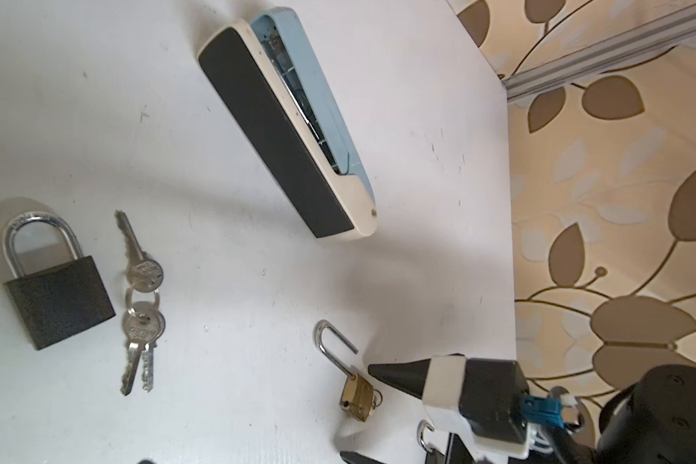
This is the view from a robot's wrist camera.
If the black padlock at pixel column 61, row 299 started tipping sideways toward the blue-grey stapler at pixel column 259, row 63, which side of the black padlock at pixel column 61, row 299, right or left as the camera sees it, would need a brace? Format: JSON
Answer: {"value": "right"}
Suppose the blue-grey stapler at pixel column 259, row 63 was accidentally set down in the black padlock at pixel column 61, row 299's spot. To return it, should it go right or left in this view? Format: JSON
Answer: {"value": "right"}
